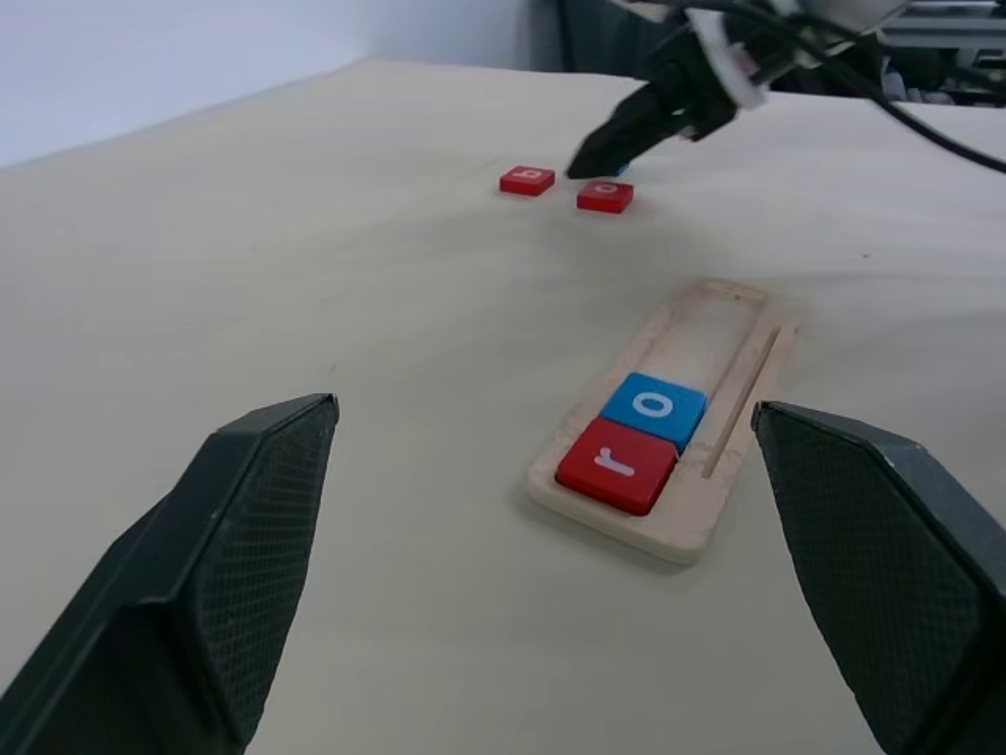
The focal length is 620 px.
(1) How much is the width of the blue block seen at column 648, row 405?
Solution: About 1.2 in.
